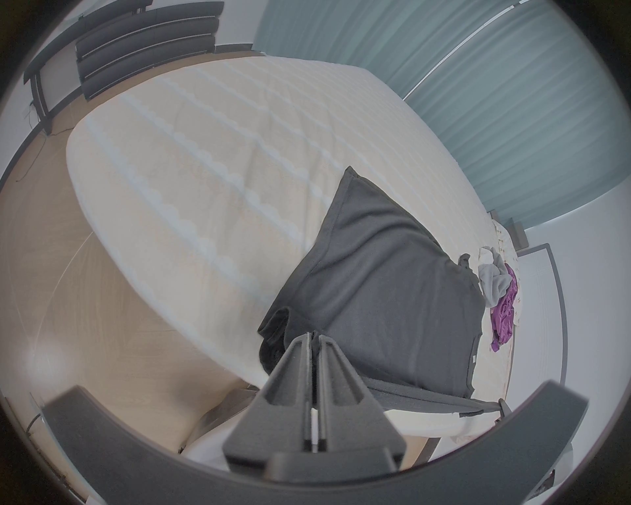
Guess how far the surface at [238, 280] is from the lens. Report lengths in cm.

15.7

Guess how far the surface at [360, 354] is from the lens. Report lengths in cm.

18.6

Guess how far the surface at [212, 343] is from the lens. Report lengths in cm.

13.3

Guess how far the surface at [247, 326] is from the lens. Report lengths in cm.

14.9

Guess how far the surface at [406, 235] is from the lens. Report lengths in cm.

28.1

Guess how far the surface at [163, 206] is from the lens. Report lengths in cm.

13.8

